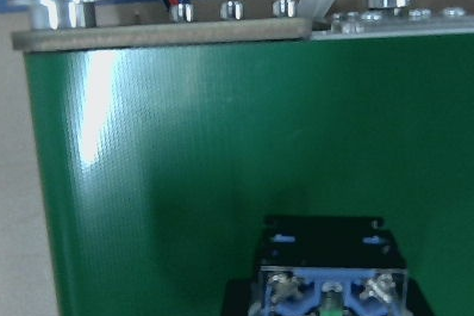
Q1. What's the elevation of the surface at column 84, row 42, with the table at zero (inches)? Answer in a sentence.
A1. Its height is 3 in.

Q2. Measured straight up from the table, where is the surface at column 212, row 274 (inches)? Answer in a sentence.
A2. Its height is 3 in.

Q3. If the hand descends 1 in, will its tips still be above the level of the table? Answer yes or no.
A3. Yes

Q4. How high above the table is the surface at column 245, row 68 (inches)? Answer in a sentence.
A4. It's 3 in up.

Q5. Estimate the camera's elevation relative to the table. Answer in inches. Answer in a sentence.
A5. It's 9 in up.

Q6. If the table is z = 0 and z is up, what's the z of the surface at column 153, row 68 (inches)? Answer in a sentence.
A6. It's 3 in up.

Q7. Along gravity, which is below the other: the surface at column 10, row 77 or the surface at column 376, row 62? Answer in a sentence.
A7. It's the surface at column 10, row 77.

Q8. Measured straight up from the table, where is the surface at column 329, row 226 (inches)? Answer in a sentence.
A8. Its height is 3 in.

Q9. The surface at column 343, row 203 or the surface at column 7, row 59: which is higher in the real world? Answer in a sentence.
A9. It's the surface at column 343, row 203.

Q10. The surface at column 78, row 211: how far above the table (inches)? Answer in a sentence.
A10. It's 3 in up.

